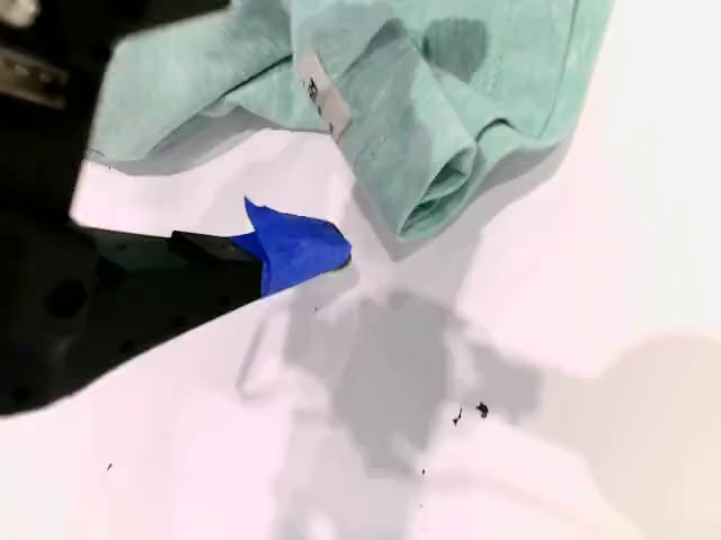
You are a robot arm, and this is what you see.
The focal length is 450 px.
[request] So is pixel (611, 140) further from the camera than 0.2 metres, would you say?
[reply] no
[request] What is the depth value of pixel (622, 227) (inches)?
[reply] It's about 3.2 inches away.
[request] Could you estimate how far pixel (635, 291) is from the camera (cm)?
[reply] I'd say 7.8 centimetres.
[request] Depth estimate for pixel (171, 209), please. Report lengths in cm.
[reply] It's about 17.9 centimetres away.
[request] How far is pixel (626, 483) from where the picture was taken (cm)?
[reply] The camera is 7.7 centimetres from pixel (626, 483).
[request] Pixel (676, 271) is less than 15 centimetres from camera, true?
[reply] yes
